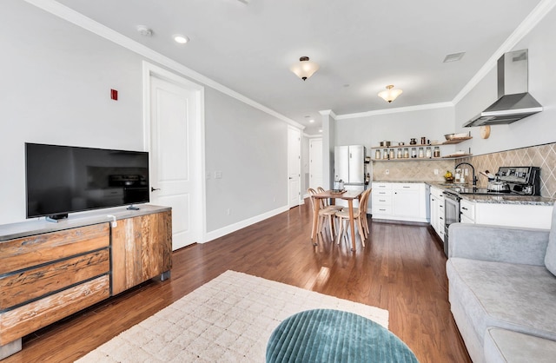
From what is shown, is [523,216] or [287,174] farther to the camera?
[287,174]

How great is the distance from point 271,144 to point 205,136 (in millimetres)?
2342

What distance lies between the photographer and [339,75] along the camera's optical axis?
12.5 feet

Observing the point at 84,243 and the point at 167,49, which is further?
the point at 167,49

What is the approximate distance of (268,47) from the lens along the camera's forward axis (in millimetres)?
2916

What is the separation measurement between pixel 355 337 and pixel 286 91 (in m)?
4.26

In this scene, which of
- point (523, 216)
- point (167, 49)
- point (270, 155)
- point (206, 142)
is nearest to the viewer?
point (523, 216)

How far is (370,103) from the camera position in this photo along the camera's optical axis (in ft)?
17.5

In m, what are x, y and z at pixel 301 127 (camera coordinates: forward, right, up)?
(7.59, 0.77, 1.81)

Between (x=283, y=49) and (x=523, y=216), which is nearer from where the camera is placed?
(x=523, y=216)

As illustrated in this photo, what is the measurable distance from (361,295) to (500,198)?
163cm

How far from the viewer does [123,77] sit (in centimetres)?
268

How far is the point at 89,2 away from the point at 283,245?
11.9 feet

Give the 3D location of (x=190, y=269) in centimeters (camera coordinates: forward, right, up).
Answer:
(280, -108, -109)

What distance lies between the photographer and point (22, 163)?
1944mm

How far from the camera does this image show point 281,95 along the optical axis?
4.73 m

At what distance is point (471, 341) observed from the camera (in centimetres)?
134

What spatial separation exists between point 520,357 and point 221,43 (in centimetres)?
347

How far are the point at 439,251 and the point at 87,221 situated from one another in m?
4.25

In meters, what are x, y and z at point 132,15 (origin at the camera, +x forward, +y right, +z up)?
(2.30, -1.47, 1.68)

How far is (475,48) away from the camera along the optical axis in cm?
299

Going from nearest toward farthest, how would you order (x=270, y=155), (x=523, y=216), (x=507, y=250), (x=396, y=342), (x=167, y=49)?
1. (x=396, y=342)
2. (x=507, y=250)
3. (x=523, y=216)
4. (x=167, y=49)
5. (x=270, y=155)

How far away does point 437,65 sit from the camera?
346cm
